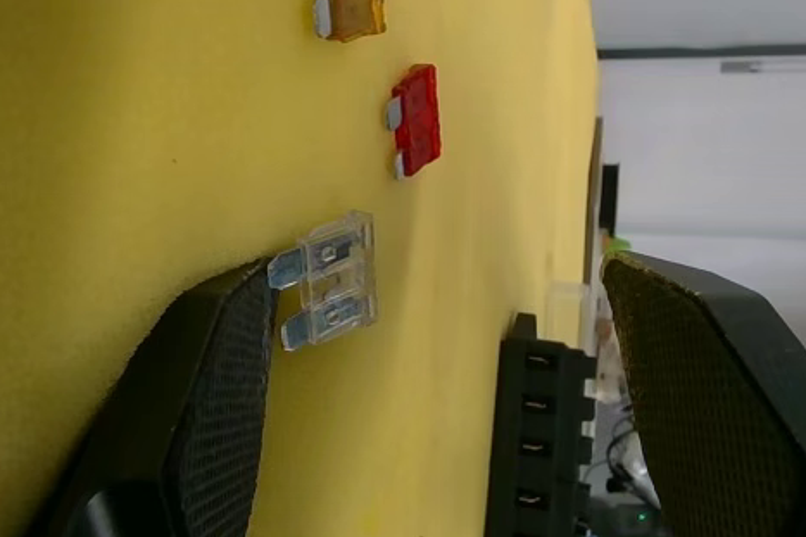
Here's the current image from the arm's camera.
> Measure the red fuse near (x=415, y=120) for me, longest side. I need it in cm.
2.0 centimetres
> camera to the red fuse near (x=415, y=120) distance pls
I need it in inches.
5.1 inches
